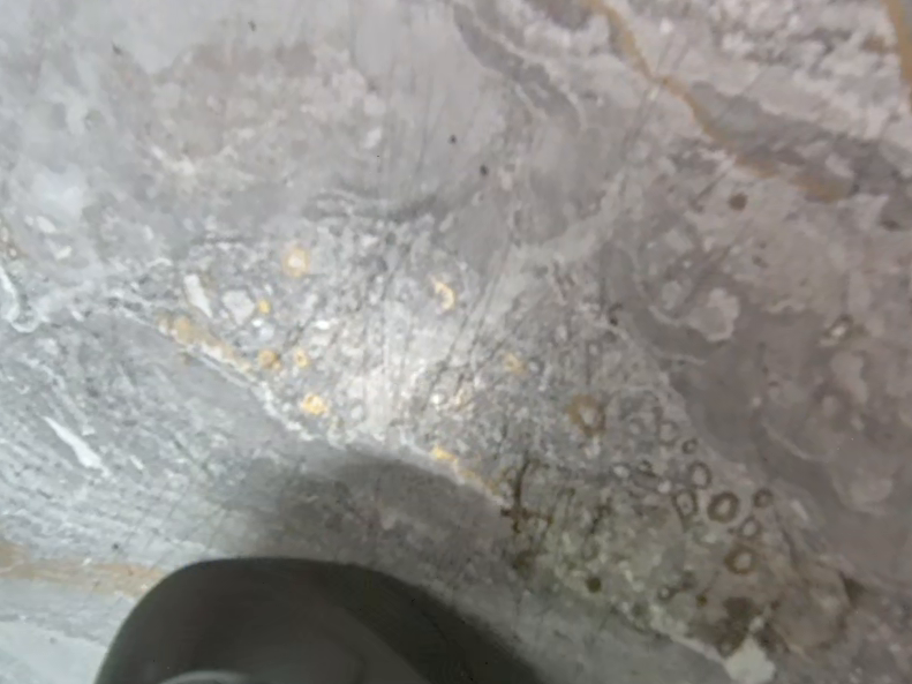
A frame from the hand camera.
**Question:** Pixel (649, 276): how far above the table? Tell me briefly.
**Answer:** Measured up from the table, pixel (649, 276) is at 0.0 cm.

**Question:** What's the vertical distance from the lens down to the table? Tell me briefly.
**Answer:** The lens's height over the table is 9.5 cm.

